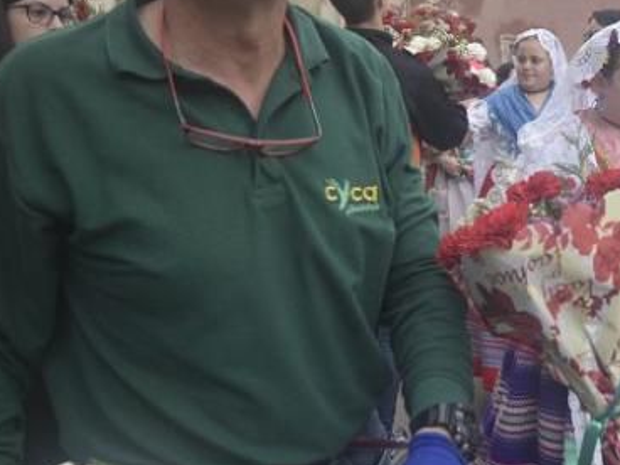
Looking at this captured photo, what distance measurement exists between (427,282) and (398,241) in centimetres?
9

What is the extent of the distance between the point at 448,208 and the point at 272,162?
406 centimetres

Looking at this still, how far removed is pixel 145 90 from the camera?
139cm

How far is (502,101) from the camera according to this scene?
4.81 meters

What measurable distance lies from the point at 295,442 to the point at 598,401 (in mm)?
556

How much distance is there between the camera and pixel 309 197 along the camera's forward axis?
1406 mm

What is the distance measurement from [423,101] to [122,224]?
10.1 feet

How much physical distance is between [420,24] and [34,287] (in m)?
4.87

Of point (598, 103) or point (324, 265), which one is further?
point (598, 103)

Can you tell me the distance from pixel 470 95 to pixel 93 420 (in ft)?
15.9

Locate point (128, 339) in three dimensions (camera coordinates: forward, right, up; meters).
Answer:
(1.38, -0.27, -0.16)

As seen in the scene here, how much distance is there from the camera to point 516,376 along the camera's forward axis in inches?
121

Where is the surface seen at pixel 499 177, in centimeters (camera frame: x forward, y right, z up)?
(231, 52, 15)

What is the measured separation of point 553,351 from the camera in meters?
1.58

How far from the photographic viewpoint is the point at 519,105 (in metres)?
4.76

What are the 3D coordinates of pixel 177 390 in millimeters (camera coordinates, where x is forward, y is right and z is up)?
(1381, -196, -243)

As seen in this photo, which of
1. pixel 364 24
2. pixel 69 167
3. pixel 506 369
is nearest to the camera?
pixel 69 167

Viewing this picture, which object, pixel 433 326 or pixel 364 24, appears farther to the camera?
pixel 364 24

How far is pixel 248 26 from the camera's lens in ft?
4.72

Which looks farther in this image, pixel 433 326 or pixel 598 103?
pixel 598 103

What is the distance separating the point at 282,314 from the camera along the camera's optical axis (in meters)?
1.36

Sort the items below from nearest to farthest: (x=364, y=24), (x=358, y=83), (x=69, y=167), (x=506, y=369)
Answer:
(x=69, y=167), (x=358, y=83), (x=506, y=369), (x=364, y=24)

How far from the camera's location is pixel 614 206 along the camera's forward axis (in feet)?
5.25
